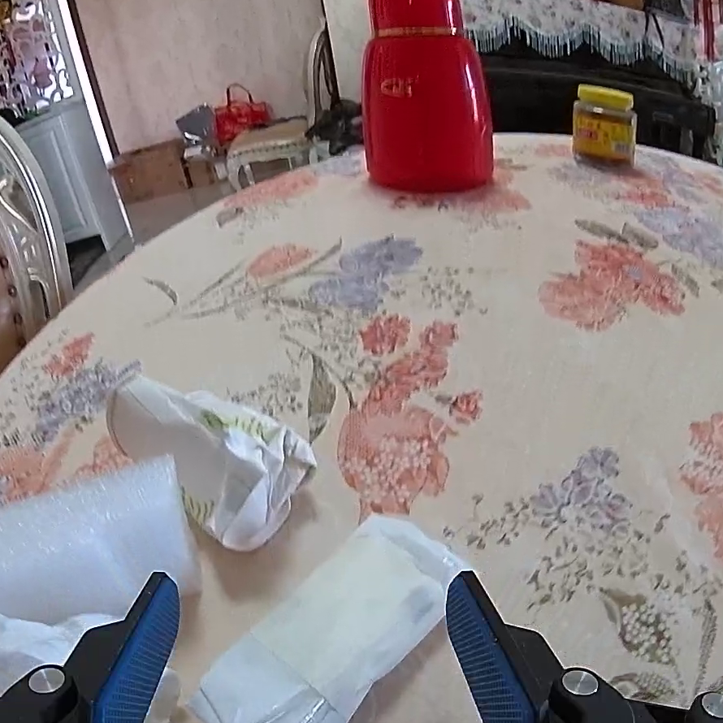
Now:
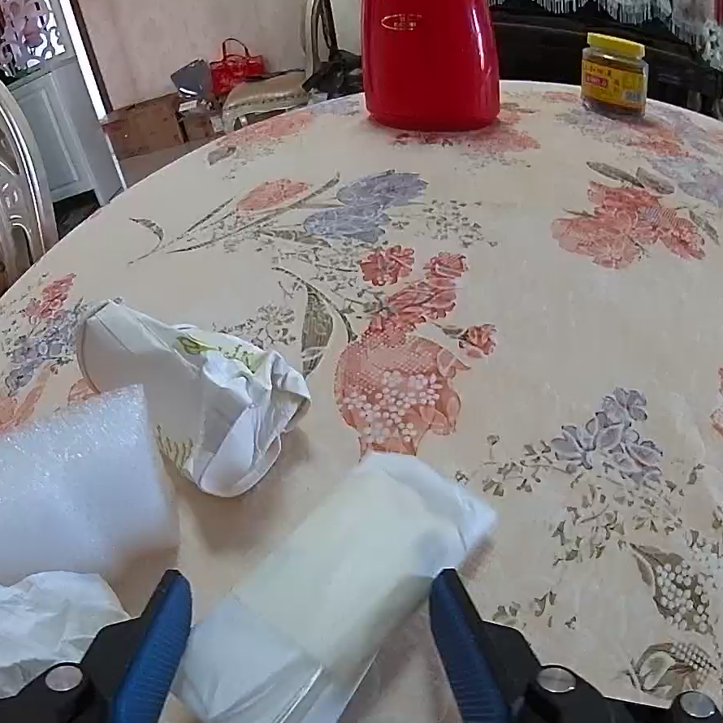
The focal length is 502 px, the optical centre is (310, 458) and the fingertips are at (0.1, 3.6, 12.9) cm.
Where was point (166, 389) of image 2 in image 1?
[191, 457]
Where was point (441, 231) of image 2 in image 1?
[435, 300]
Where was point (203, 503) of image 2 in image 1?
[222, 556]
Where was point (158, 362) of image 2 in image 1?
[185, 433]
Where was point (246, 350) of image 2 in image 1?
[260, 422]
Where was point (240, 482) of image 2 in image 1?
[255, 537]
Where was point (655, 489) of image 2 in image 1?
[623, 538]
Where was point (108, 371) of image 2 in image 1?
[136, 437]
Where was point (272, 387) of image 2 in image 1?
[284, 457]
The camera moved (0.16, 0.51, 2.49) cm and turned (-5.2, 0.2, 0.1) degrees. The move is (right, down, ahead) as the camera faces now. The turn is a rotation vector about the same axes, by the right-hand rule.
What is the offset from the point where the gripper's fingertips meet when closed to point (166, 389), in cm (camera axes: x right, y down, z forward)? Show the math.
In image 1: (191, 457)
Lens distortion: too large to triangulate
Depth ≈ 14.9 cm
Right of the camera = (x − centre x) × depth ÷ focal length = (166 − 310) × 14.9 ÷ 502 = -4.3 cm
Down from the camera = (y − centre y) × depth ÷ focal length = (389 − 458) × 14.9 ÷ 502 = -2.0 cm
Offset = (right, down, depth) − fingertips = (-4.3, -2.0, 14.9) − (0.1, 3.6, 12.9) = (-4.4, -5.6, 2.0) cm
Between the fingers? no
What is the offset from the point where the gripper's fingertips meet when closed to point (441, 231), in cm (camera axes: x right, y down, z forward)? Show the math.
In image 1: (435, 300)
Lens distortion: too large to triangulate
Depth ≈ 26.1 cm
Right of the camera ≈ 7.6 cm
Down from the camera ≈ -13.1 cm
Offset = (right, down, depth) − fingertips = (7.6, -13.1, 26.1) − (0.1, 3.6, 12.9) = (7.5, -16.7, 13.2) cm
Between the fingers? no
